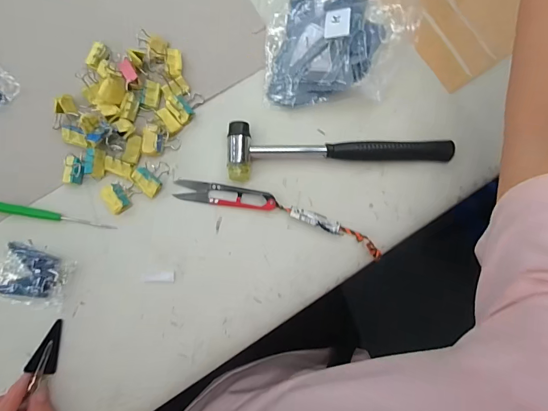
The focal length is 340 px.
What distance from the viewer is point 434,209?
370mm

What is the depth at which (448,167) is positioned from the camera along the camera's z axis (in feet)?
1.219

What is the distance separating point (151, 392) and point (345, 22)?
0.418 metres

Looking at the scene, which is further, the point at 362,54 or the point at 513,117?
the point at 362,54

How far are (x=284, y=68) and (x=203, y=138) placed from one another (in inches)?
4.41

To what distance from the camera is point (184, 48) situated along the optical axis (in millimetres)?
370

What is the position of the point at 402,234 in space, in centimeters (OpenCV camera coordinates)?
(14.1, 3.1, 36.7)

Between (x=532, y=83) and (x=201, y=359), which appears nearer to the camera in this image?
(x=532, y=83)

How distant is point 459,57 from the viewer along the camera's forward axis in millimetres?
375

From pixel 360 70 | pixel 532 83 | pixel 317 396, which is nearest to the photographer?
pixel 532 83

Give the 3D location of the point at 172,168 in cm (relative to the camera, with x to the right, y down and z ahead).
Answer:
(-10.7, -4.0, 35.8)

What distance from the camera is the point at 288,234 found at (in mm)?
357

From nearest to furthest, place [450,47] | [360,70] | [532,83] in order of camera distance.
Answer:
[532,83] → [360,70] → [450,47]

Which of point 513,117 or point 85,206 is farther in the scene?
point 85,206

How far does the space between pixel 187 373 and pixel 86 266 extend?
14.9cm

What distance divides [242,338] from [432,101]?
33.1cm

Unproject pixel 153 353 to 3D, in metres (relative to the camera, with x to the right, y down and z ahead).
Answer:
(-0.121, 0.149, 0.348)

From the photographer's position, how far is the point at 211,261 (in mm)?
356

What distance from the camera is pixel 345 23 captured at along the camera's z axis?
0.330m

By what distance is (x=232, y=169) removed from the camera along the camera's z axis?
0.343 metres

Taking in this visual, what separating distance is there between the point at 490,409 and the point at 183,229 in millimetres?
286

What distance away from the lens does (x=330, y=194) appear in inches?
14.33

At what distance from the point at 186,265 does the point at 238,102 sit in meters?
0.180
